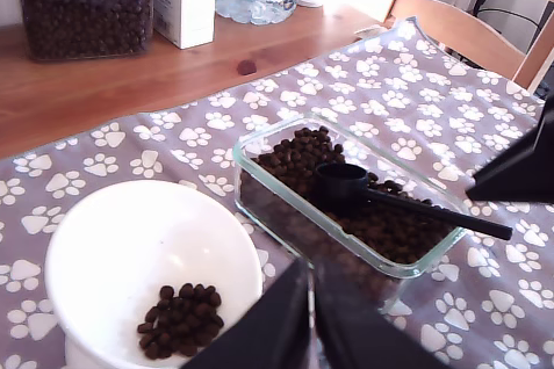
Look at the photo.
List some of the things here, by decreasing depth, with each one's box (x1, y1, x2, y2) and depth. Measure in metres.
1. black scoop: [315, 164, 512, 240], 0.437 m
2. clear plastic kibble container: [233, 114, 467, 311], 0.409 m

